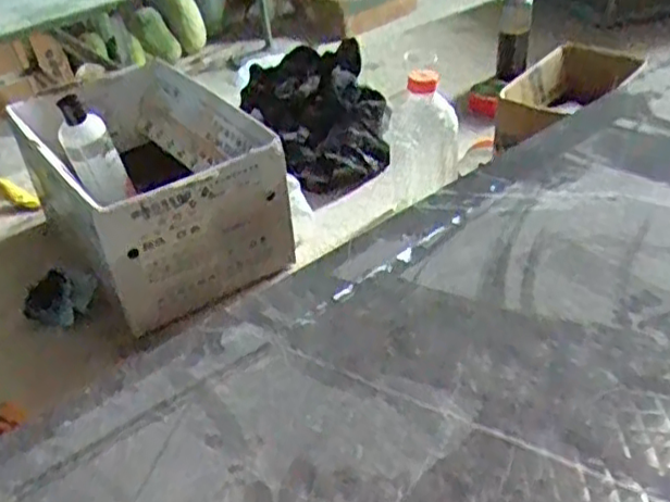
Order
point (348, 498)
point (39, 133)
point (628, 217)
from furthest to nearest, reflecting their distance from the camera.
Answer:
1. point (39, 133)
2. point (628, 217)
3. point (348, 498)

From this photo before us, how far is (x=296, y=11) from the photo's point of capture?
8.981 feet

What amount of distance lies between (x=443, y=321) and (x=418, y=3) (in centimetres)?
229.8

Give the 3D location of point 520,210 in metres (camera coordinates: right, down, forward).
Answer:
(0.170, -0.037, 0.651)

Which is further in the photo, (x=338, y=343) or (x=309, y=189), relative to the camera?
(x=309, y=189)

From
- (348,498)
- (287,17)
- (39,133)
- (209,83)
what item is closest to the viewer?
(348,498)

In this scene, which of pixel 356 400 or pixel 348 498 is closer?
pixel 348 498

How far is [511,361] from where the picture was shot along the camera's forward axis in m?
0.503

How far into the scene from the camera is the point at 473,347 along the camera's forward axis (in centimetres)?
51.3

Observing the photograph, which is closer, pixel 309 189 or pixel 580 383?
pixel 580 383

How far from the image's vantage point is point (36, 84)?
2613 mm

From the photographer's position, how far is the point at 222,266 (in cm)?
88.4

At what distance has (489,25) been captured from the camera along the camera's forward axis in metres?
1.251

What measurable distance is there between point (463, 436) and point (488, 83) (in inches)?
32.50

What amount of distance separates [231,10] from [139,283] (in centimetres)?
212.9

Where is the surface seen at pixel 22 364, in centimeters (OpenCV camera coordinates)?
(-37.2, 13.5, 84.7)

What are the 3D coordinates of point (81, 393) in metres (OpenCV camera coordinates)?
(-0.184, 0.104, 0.517)

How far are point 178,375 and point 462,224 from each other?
11.28 inches

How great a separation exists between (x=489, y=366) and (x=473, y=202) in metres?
0.208

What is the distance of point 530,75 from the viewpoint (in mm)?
971

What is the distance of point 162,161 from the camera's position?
3.521 feet

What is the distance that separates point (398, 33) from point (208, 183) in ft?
1.886

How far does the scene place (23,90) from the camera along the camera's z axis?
2598mm
